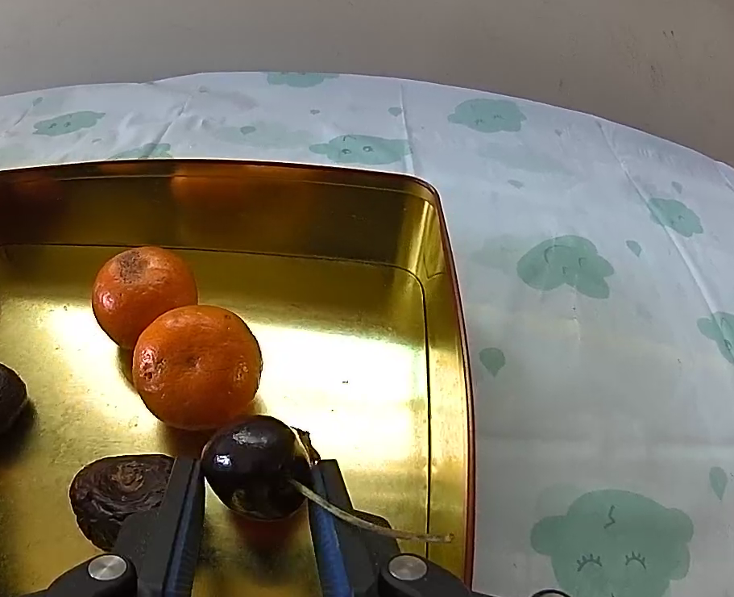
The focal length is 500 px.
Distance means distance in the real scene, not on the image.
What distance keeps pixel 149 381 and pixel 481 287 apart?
0.500 ft

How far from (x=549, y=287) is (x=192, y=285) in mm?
166

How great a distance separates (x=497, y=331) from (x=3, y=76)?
68.2 cm

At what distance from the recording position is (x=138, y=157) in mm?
293

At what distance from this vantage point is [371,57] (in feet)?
1.655

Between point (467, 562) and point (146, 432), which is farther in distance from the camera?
point (146, 432)

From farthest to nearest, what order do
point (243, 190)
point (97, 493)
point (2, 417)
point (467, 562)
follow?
1. point (243, 190)
2. point (2, 417)
3. point (97, 493)
4. point (467, 562)

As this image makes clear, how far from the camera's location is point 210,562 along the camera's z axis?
126mm

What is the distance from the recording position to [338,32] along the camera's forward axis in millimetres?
487

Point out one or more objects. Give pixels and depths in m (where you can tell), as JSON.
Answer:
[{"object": "cloud-print tablecloth", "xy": [661, 284], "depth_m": 0.253}, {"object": "gold tray", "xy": [443, 316]}, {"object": "dark stemmed fruit", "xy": [254, 461], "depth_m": 0.105}]

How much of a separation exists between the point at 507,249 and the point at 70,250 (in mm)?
226

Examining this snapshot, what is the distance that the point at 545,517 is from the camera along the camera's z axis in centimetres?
15.0

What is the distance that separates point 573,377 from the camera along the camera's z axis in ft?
0.642

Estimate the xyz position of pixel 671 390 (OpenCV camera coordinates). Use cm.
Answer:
(14.5, 3.7, 19.7)

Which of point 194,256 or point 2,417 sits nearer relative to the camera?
point 2,417

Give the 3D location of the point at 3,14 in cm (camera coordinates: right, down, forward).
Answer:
(-43.1, -38.8, 43.2)

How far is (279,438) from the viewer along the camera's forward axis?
0.108 metres

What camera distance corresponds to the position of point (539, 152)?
1.129 ft
